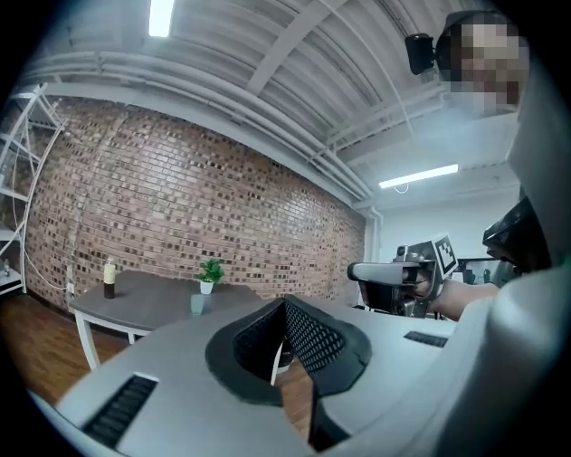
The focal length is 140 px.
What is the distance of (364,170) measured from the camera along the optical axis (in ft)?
7.816

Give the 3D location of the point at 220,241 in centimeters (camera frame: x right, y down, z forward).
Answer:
(-65.6, 13.0, 129.7)

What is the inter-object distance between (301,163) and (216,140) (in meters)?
1.280

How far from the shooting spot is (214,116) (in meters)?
1.248

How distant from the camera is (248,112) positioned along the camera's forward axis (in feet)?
3.761

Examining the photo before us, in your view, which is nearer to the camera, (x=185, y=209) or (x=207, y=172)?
(x=185, y=209)

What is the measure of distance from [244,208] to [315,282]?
1553 millimetres

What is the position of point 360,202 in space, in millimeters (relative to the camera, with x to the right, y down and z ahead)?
(1675, -582, 2787)

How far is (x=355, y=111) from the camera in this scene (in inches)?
50.92

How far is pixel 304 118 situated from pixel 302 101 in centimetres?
24.5

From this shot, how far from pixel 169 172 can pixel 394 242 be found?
3.929 meters

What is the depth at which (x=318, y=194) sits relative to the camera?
222.6cm

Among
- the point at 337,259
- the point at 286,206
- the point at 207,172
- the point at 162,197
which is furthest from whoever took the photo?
the point at 337,259

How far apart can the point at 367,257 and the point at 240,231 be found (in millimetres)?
3114

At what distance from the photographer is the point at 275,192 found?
67.89 inches

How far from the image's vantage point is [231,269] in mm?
1341

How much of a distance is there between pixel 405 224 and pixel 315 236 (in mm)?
2200

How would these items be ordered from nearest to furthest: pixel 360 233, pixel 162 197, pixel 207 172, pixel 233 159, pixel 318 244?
pixel 162 197
pixel 207 172
pixel 233 159
pixel 318 244
pixel 360 233

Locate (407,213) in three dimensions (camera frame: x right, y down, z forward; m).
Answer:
(2.716, -0.330, 2.425)

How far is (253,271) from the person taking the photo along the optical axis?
1489 mm

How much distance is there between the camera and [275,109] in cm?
114.2

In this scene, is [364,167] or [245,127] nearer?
[245,127]

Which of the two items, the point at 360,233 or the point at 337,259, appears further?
the point at 360,233
